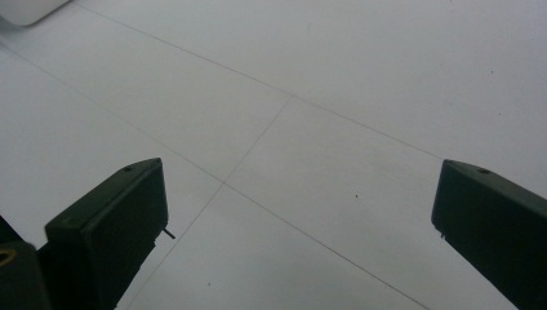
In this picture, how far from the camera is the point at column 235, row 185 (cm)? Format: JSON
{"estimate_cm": 20.1}

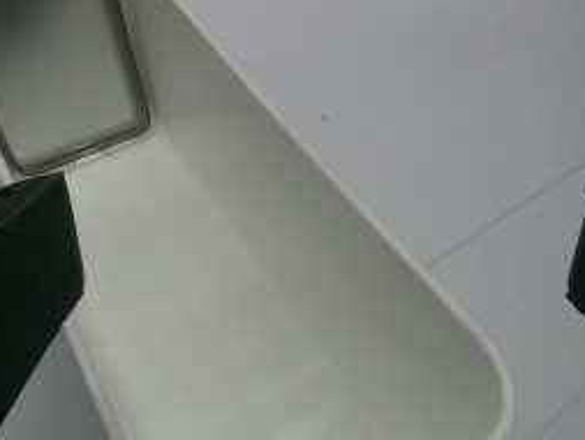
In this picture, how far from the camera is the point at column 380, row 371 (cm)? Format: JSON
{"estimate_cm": 19.4}

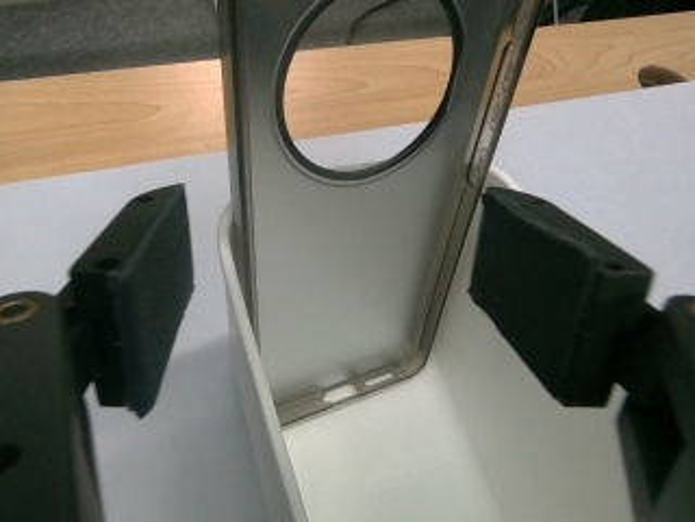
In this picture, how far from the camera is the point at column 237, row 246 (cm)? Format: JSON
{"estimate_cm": 12.7}

